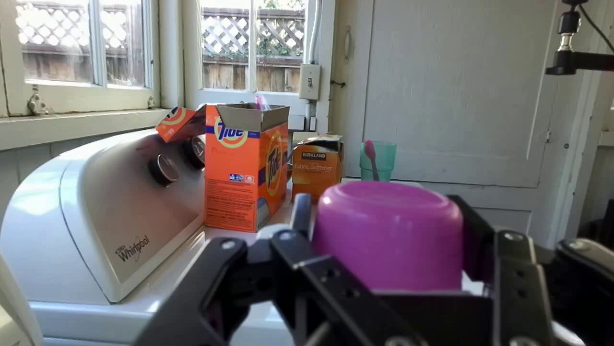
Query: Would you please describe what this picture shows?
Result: A black gripper holds a purple, rounded object in front of a white Whirlpool appliance with an orange Tide box, a Kirkland box and a teal cup on top, near windows that look out on a fence.
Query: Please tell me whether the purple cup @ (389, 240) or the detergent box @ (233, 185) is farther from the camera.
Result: detergent box
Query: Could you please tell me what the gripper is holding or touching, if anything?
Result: A purple, rounded object
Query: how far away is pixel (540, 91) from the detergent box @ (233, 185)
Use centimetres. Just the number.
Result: 112.5
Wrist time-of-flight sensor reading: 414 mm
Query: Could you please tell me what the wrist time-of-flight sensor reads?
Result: 414 mm
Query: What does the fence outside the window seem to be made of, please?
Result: Wood
